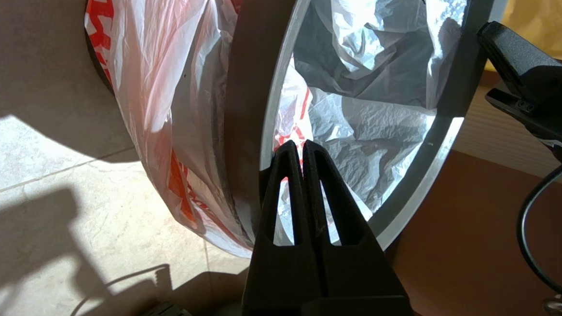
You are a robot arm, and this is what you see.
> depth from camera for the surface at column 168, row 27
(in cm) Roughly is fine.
11 cm
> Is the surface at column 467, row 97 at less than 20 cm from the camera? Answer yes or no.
no
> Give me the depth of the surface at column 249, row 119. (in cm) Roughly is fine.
10 cm
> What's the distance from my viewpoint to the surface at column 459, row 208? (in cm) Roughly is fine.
100 cm
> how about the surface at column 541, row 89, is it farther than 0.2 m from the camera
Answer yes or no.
yes
